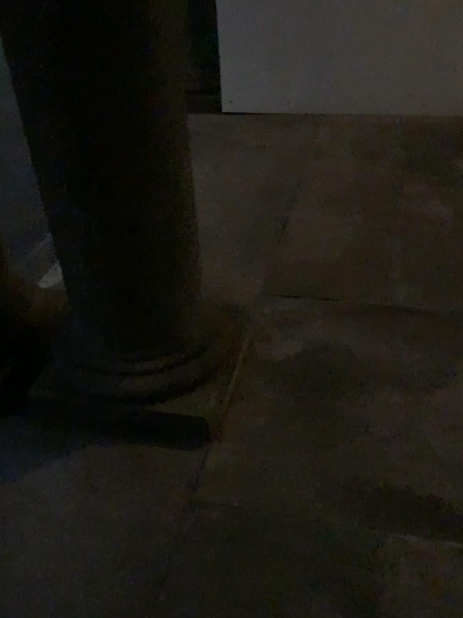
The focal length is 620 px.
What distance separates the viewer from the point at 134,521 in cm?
160

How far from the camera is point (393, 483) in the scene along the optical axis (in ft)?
5.44

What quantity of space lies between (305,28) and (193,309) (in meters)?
2.69

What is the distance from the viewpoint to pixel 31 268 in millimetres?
2533

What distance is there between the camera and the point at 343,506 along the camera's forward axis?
1.60 meters

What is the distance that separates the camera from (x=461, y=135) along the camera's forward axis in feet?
12.2

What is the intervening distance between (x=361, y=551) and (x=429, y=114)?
321 cm

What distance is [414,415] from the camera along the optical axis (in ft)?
6.11

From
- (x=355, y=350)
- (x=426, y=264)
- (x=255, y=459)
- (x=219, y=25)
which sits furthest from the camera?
(x=219, y=25)

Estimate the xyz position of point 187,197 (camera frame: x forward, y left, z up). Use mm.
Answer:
(1679, 119, 300)

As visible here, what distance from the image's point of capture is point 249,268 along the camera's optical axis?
2.61m

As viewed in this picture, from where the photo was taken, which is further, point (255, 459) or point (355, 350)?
point (355, 350)

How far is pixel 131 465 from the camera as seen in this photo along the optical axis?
1766 millimetres

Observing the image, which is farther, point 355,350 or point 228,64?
point 228,64

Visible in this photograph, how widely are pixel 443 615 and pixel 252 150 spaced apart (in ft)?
9.46

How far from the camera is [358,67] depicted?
3.91 m

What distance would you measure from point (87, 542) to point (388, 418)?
92 centimetres

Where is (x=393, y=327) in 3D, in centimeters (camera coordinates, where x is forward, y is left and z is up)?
(222, -57, -6)

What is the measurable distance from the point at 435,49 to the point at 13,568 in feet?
11.8

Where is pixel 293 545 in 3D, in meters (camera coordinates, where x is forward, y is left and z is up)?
(1.52, -0.15, -0.58)

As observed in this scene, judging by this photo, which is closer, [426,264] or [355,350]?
[355,350]

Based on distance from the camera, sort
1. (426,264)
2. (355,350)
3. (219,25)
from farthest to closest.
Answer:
(219,25) → (426,264) → (355,350)

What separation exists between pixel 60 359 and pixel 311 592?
1.02 meters
